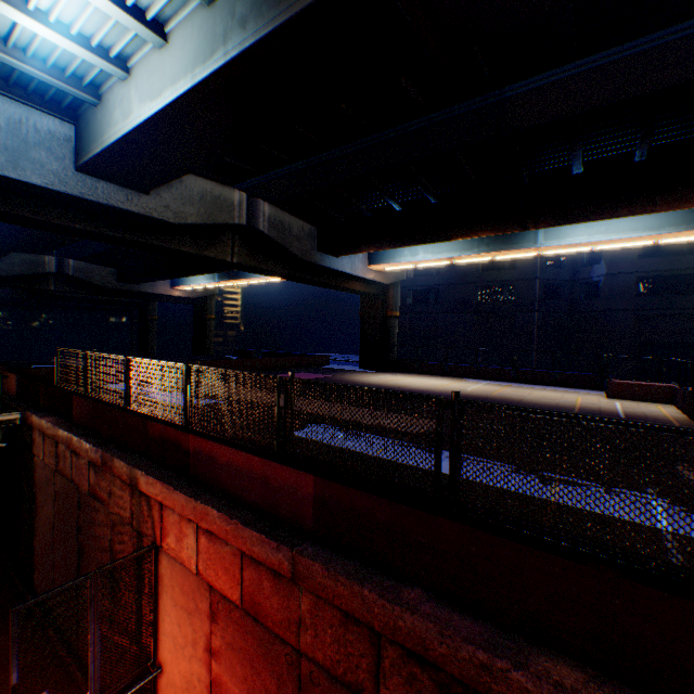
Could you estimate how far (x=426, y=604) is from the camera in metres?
3.58

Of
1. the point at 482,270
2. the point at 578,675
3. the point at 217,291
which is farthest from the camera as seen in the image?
the point at 217,291

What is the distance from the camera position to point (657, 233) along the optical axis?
1532cm

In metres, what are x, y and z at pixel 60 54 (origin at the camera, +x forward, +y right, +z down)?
(8.05, -6.66, -6.78)

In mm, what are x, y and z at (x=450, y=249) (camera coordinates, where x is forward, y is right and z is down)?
(20672, 6169, -5782)

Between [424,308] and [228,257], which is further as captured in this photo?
[424,308]

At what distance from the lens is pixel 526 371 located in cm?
2291

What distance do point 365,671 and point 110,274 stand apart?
39.8m

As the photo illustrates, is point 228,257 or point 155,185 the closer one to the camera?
point 155,185

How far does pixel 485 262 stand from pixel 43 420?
35.6 meters

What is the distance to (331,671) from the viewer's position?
14.2ft

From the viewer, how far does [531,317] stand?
105ft

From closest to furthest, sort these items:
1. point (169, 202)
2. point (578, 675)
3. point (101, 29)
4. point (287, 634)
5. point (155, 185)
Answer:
point (578, 675) → point (287, 634) → point (101, 29) → point (155, 185) → point (169, 202)

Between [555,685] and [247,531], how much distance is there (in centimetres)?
378

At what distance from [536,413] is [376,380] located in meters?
19.3

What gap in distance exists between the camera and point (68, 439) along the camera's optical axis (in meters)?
9.16

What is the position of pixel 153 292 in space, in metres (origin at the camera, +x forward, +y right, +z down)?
(37.62, -20.99, -5.94)

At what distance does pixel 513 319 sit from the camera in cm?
3331

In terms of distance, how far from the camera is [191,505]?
579 cm

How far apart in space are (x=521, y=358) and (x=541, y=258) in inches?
369

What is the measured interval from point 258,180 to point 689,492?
61.8ft

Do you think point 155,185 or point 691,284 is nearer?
point 155,185

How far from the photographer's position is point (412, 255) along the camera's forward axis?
2209 cm
